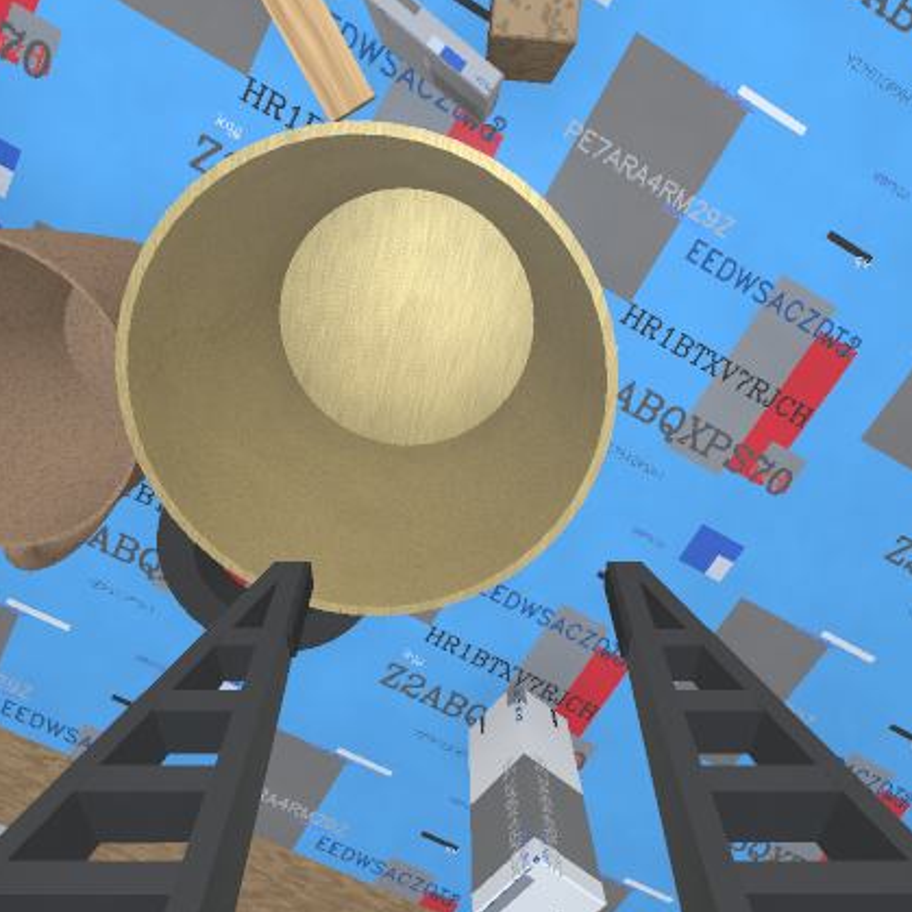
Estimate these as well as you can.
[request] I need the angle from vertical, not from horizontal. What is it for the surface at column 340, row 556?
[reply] about 0 deg
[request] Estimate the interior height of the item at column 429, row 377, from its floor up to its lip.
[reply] about 15.2 cm
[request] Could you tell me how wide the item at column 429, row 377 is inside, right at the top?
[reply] about 12.9 cm
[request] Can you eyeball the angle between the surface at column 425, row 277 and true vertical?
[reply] about 90 deg
